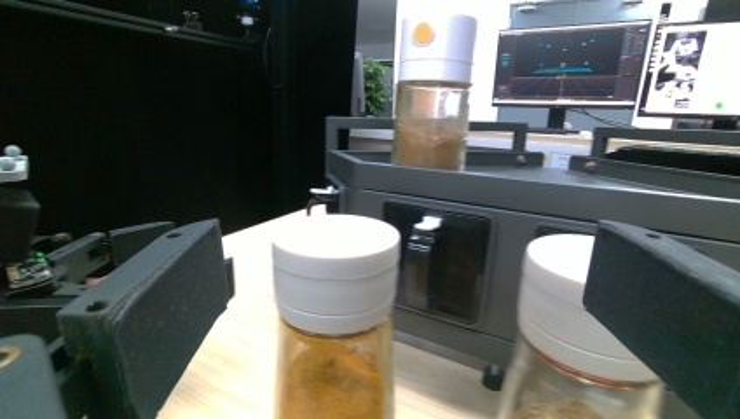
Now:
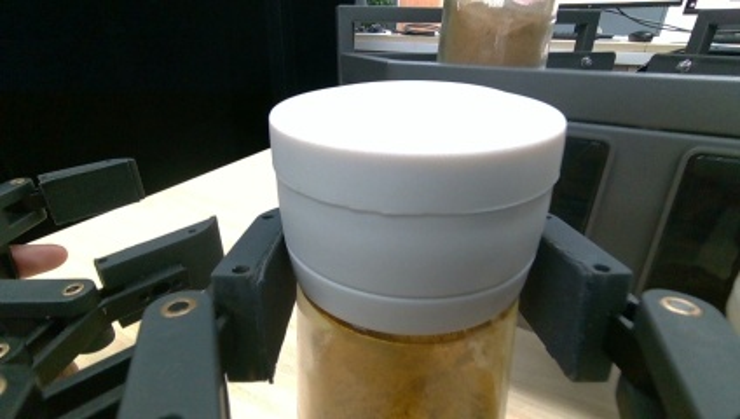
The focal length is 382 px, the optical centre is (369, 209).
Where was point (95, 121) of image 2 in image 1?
[111, 185]
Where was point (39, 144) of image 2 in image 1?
[58, 203]
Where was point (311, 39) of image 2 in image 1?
[315, 123]
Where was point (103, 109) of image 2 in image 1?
[121, 175]
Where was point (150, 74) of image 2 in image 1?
[168, 147]
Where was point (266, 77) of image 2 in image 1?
[271, 155]
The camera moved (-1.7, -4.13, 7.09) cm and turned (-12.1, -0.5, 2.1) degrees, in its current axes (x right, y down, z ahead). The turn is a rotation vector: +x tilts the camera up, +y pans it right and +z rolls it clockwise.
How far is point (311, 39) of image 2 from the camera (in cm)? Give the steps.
Match in image 1: (315, 123)
Lens distortion: small
Corrected for the turn = (315, 123) rotated by (12.1, 0.5, -2.1) degrees = (310, 35)
Parallax in y = 35 - 39 = -4 px, too small to triangulate
Depth by eye: about 148.6 cm
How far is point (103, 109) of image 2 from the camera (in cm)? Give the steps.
Match in image 1: (121, 175)
Lens distortion: small
Corrected for the turn = (121, 175) rotated by (12.1, 0.5, -2.1) degrees = (113, 101)
Parallax in x = 113 - 103 = 10 px
Pixels from centre = 113 - 369 = -256 px
Depth = (focal length * move right - pixels from centre * move ahead) / parallax = (382 * (-1.7) - (-256) * 7.09) / 10 = (-649.4 - (-1815.04)) / 10 = 1165.64 / 10 = 116.6 cm
